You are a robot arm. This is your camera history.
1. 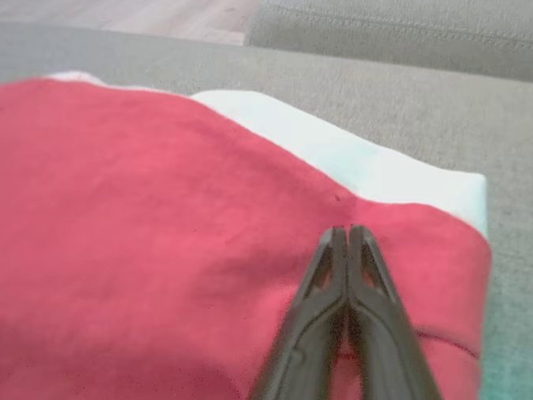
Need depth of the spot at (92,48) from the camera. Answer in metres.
0.283 m.
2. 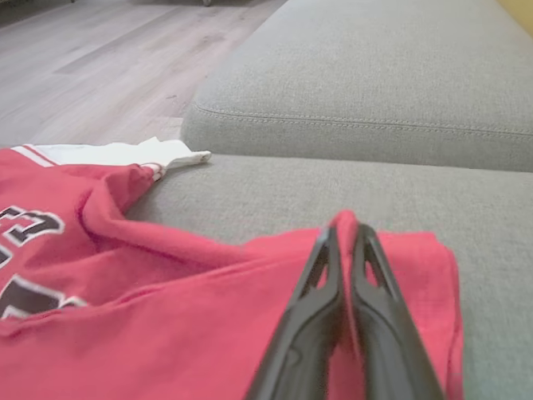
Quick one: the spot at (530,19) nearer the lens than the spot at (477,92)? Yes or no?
No.
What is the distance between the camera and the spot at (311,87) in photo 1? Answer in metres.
0.220 m.
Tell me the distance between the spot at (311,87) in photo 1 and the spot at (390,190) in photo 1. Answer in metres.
0.113 m.
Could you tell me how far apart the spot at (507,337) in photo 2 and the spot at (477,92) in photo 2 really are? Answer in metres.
0.385 m.
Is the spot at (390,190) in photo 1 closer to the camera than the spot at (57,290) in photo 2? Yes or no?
Yes.
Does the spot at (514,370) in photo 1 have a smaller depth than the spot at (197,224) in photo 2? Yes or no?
Yes.
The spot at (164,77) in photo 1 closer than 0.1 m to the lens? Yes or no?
No.
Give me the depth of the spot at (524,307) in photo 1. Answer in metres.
0.108 m.
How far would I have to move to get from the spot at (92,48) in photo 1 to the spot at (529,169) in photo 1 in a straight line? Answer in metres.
0.274 m.
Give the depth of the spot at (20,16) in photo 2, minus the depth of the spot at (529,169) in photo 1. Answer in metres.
2.340 m.
